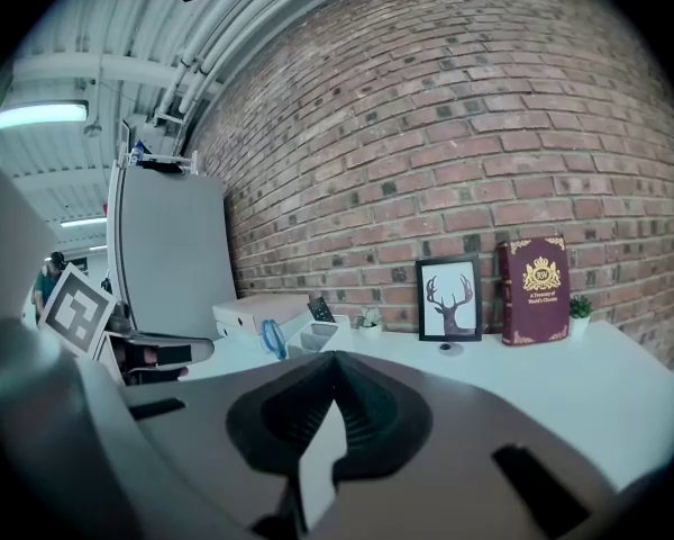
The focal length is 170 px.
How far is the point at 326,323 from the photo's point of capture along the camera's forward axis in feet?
1.211

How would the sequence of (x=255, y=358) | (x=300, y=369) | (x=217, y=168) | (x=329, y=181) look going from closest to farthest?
(x=300, y=369) < (x=255, y=358) < (x=329, y=181) < (x=217, y=168)

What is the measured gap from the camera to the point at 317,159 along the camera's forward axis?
1.716ft

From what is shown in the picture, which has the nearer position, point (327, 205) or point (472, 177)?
point (472, 177)

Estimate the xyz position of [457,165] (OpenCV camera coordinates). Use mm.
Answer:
(298, -256, 327)

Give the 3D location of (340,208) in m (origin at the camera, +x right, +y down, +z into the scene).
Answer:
(0.013, -0.191, 0.511)

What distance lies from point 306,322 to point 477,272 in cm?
55.2

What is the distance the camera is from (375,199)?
1.479 feet

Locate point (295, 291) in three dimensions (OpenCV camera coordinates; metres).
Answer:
(-0.166, 0.089, 0.672)

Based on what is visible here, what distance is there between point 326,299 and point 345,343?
0.861 ft

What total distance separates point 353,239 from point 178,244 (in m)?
0.743

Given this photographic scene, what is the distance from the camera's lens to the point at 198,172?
1123mm

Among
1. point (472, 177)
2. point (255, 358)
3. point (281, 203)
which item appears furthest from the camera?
point (281, 203)

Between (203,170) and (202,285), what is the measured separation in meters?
1.090

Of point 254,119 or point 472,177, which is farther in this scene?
point 254,119

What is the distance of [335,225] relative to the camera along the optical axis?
53.1 cm

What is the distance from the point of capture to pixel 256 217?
738 millimetres

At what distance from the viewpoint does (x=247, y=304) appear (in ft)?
1.851

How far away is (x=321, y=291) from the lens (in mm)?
602

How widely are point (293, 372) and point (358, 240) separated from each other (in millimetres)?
452

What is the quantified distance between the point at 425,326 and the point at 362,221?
0.336 meters

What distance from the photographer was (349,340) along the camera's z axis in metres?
0.364
